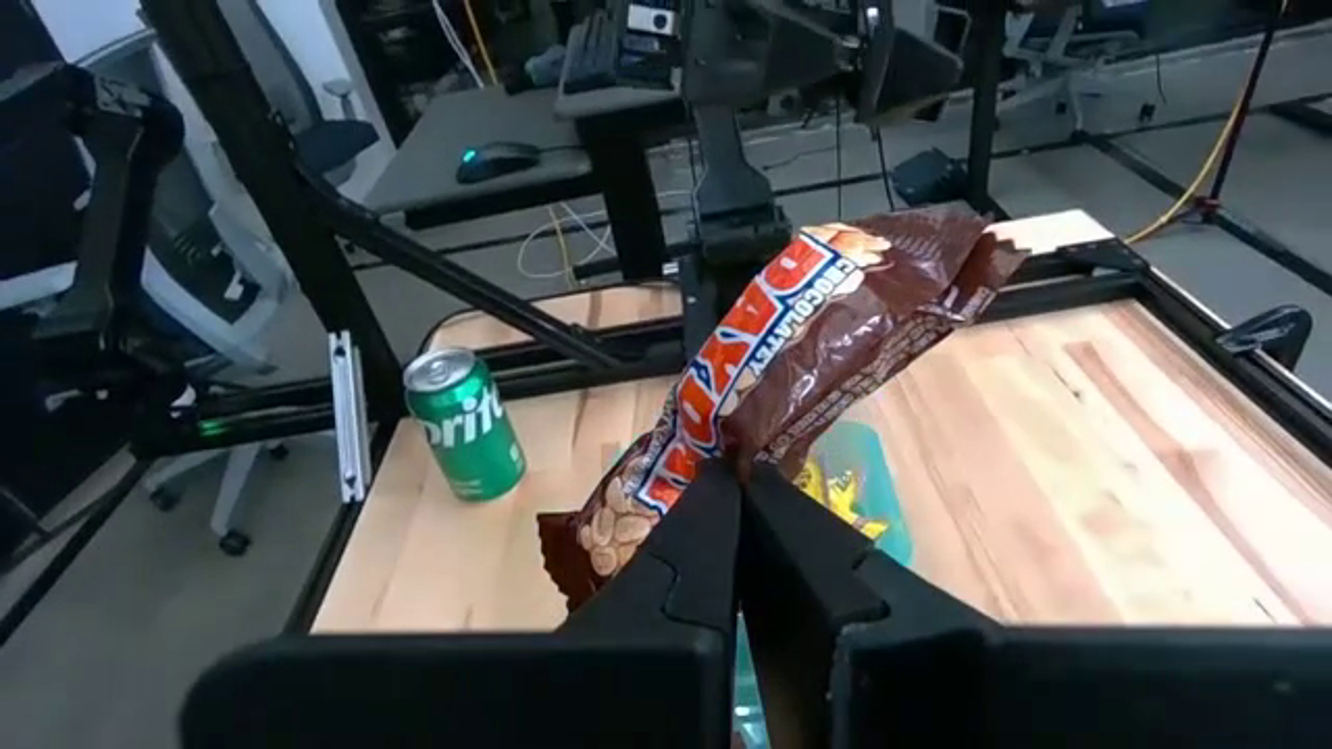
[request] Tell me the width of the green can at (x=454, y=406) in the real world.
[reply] 5.9 cm
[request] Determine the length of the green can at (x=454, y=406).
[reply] 13.0 cm
